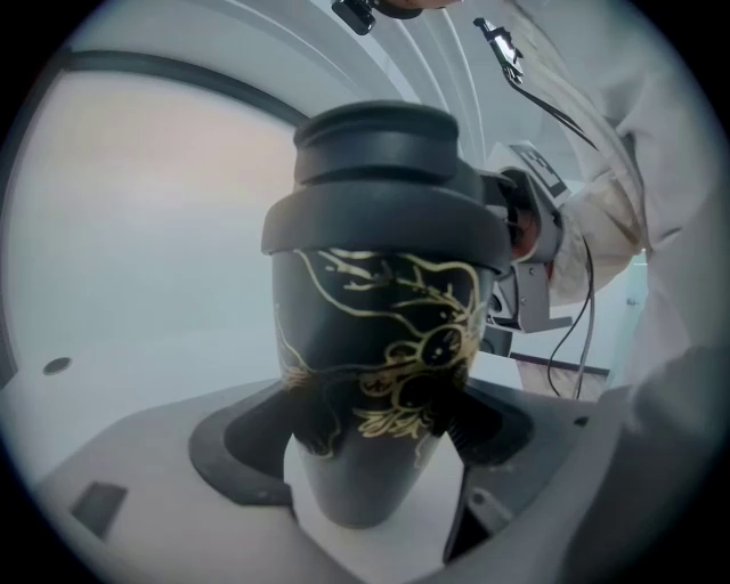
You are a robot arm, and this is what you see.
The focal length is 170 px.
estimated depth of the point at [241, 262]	65.3cm.
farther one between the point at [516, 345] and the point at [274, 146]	The point at [516, 345].
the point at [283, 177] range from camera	72.8cm.
